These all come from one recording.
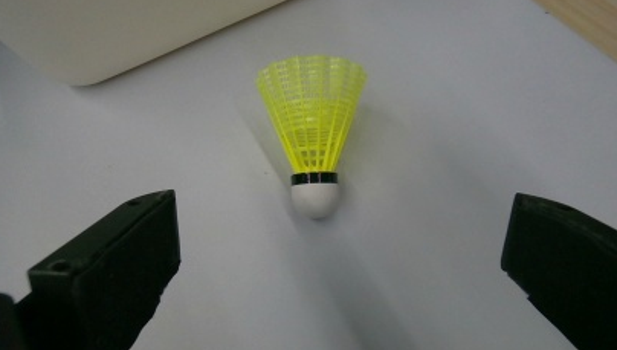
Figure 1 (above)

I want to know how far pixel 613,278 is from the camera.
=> Its depth is about 66mm.
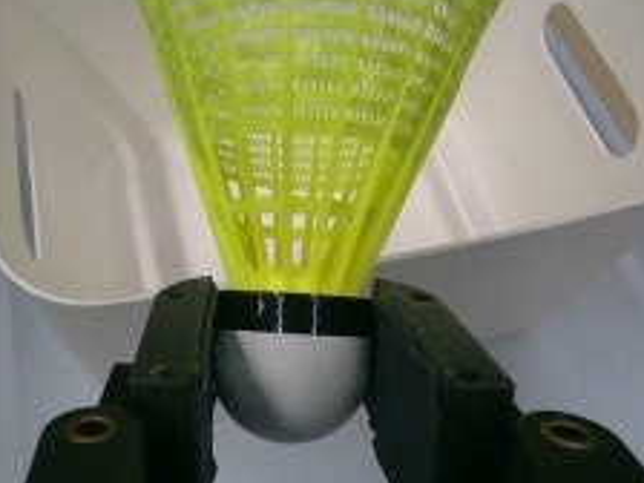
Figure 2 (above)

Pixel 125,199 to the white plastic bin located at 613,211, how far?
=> I get 249mm.
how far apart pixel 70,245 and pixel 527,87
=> Somewhere around 245mm.
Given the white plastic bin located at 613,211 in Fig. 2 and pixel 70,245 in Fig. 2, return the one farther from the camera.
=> Pixel 70,245 in Fig. 2 is deeper.
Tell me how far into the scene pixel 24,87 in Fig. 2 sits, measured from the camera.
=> Roughly 266mm from the viewpoint.
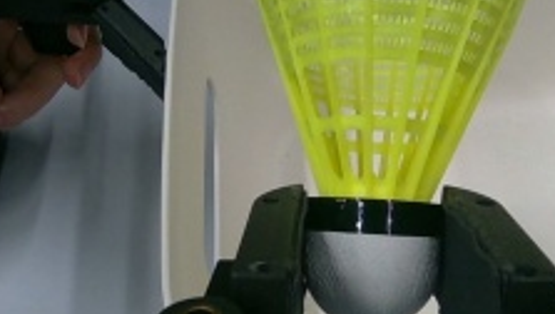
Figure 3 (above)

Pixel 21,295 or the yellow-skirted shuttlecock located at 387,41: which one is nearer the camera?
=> The yellow-skirted shuttlecock located at 387,41 is closest.
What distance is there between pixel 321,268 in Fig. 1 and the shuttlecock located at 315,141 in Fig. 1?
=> I get 69mm.
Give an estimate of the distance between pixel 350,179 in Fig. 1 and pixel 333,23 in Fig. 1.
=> Around 132mm, point to point.
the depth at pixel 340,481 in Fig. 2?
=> About 298mm.
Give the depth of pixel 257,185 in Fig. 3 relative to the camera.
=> Somewhere near 278mm.
